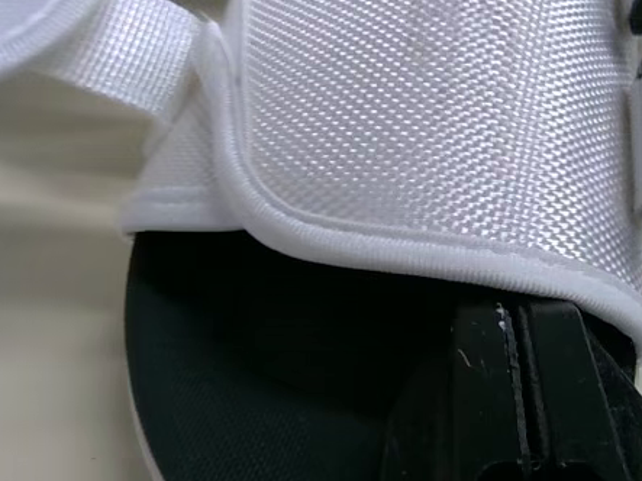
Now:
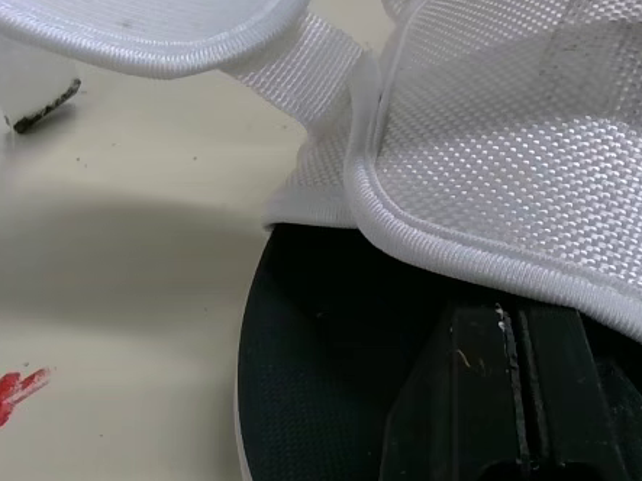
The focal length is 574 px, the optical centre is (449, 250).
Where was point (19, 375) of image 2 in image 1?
out of view
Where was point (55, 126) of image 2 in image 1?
out of view
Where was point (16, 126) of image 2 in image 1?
out of view
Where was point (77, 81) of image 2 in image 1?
out of view
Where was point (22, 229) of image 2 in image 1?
out of view
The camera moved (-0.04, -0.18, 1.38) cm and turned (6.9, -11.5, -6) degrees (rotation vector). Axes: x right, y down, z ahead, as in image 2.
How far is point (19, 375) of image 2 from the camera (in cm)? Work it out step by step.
Same point in image 1: out of view, so can't triangulate
Depth ≈ 12.2 cm
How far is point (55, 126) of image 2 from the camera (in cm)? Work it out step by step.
Same point in image 1: out of view, so can't triangulate
Depth ≈ 18.8 cm
